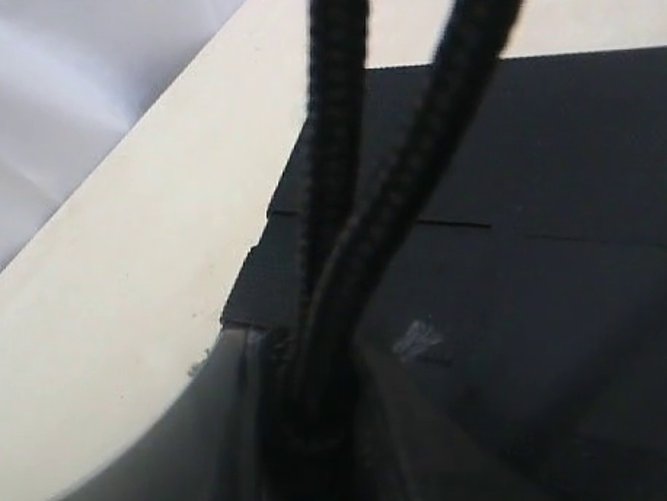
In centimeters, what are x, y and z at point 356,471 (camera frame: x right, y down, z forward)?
(0.3, 3.0, 9.8)

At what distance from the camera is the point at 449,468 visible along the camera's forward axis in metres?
0.08

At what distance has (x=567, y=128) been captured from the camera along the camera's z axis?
19.5 centimetres

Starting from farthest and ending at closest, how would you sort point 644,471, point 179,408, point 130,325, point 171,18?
point 171,18, point 130,325, point 644,471, point 179,408

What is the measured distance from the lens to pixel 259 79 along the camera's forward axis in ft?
1.34

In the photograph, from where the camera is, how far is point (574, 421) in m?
0.15

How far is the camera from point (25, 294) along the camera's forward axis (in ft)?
1.35

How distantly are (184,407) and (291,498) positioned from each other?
0.03 metres

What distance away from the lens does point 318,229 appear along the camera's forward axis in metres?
0.10

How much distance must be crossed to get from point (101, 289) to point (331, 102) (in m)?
0.32

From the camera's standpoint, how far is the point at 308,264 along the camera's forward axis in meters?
0.10

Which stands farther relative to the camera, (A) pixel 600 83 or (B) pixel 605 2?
(B) pixel 605 2

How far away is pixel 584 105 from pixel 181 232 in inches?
8.98

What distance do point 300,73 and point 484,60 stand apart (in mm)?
324

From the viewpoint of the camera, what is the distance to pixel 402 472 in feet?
0.25

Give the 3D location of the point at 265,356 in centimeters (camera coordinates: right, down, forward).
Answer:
(-1.0, 1.6, 10.6)

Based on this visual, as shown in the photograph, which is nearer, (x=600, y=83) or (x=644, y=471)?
(x=644, y=471)

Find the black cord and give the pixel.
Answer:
[340, 130]
